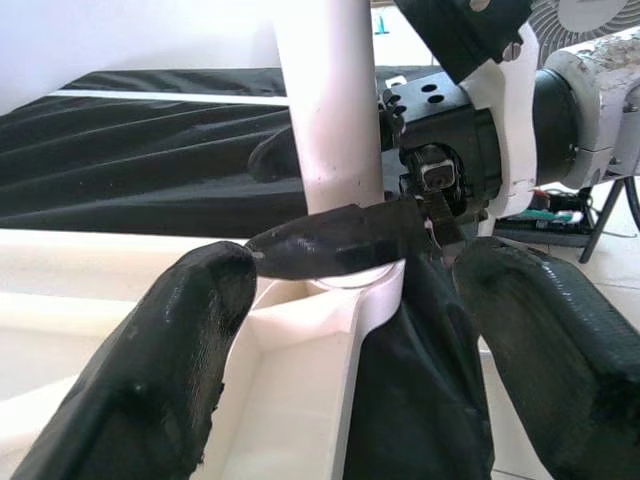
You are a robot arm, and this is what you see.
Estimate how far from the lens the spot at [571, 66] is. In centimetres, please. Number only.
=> 14.5
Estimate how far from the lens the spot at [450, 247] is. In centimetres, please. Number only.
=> 14.7
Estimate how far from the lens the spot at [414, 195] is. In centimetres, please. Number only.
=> 15.7
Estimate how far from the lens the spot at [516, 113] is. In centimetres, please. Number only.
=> 13.8
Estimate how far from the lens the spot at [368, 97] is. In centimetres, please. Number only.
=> 14.8
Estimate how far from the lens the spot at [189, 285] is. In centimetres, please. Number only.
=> 7.2
